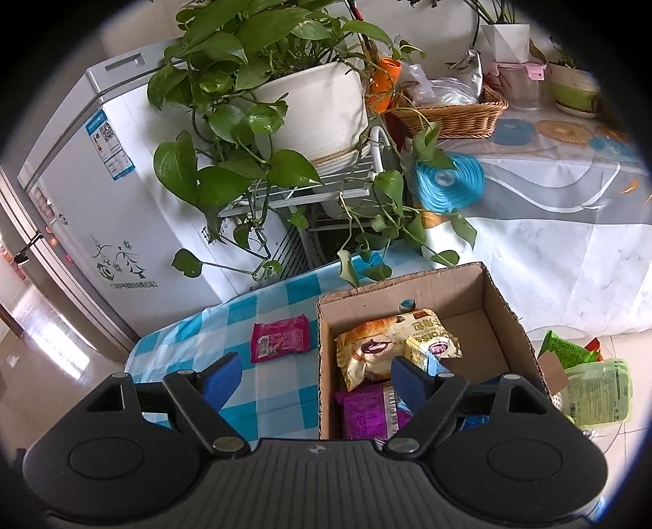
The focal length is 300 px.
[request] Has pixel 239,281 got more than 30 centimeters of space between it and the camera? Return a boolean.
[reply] true
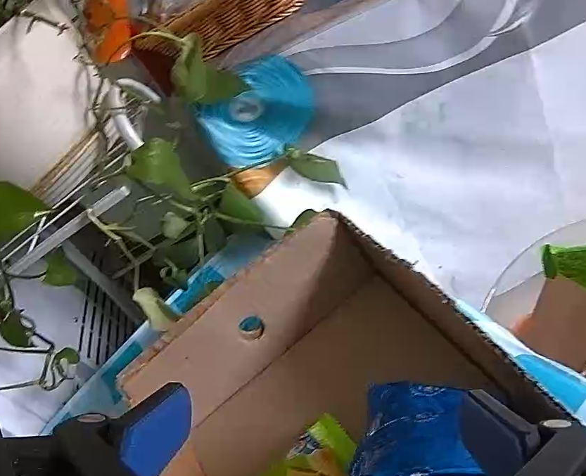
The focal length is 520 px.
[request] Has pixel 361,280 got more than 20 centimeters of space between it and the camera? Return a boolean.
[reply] true
